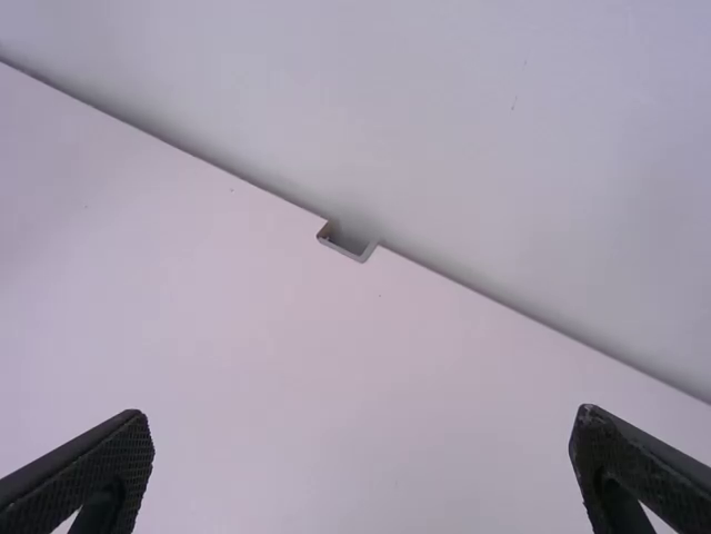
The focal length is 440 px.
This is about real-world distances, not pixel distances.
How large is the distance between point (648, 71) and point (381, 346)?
0.29 meters

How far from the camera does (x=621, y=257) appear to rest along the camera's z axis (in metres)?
0.36

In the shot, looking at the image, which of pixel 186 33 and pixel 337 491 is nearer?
pixel 337 491

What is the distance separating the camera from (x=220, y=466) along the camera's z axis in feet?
1.16

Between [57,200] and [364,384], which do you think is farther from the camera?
[57,200]

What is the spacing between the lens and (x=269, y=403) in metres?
0.38

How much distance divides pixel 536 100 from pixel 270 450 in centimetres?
34.0

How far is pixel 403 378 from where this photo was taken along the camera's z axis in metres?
0.40

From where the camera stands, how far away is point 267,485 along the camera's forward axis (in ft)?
1.14

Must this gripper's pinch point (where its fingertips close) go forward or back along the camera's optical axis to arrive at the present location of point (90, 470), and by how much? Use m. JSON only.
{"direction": "back", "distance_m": 0.020}

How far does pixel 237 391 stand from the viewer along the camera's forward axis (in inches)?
15.30

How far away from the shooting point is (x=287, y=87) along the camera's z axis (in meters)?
0.42

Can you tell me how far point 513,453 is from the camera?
370 millimetres

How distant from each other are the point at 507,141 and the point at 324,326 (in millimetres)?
233

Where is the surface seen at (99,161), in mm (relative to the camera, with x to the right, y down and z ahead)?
(-323, -138, 541)

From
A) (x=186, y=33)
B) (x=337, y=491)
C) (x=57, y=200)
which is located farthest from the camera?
(x=57, y=200)

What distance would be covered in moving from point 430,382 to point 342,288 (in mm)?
129

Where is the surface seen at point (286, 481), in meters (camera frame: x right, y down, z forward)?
(-0.057, 0.168, 0.349)

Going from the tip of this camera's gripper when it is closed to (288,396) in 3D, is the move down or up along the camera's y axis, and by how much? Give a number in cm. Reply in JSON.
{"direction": "down", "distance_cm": 7.6}

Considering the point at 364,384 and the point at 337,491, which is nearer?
the point at 337,491

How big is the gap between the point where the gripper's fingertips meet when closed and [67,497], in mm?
54

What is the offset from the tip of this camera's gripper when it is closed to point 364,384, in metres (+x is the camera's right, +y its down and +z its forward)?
(0.007, 0.067, 0.303)

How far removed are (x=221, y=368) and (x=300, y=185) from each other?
9.18 inches

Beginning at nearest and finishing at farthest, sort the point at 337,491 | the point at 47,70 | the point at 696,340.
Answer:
the point at 337,491 < the point at 696,340 < the point at 47,70

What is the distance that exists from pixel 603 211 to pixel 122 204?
49.6 centimetres

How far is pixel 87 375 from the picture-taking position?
390mm

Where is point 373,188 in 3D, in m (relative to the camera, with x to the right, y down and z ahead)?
(0.018, -0.088, 0.460)
